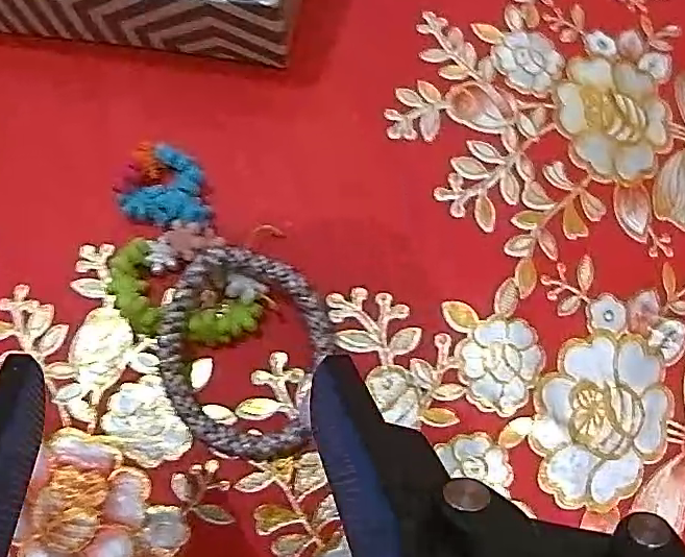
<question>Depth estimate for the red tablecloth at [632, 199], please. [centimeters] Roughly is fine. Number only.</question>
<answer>21</answer>
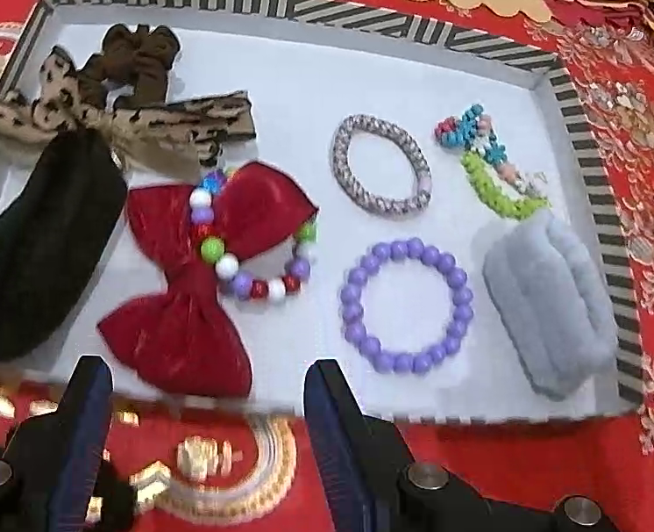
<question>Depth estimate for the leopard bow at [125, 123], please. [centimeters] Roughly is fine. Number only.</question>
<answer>24</answer>
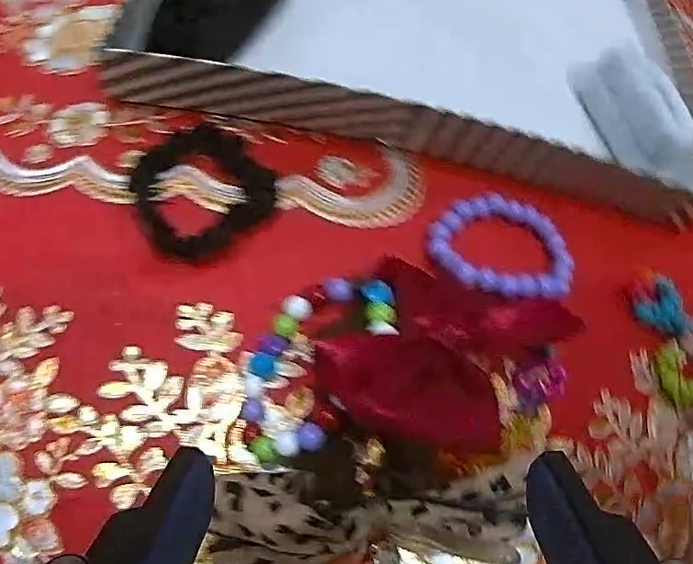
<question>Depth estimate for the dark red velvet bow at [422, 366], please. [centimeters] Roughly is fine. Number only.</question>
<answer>18</answer>
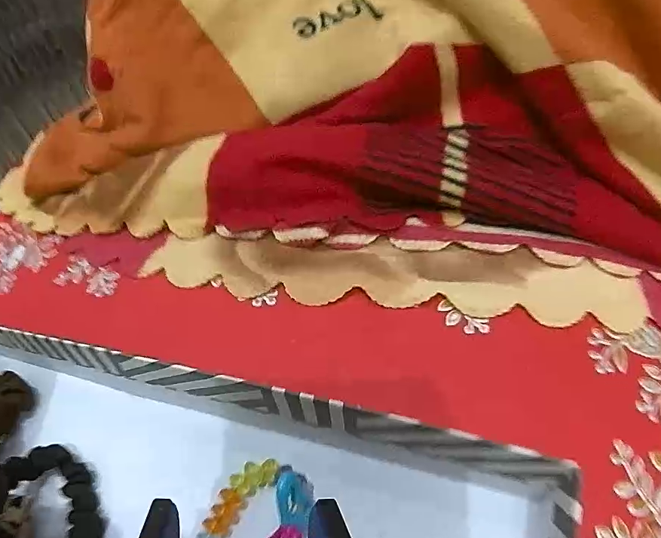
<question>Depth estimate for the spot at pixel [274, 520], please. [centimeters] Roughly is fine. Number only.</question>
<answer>15</answer>
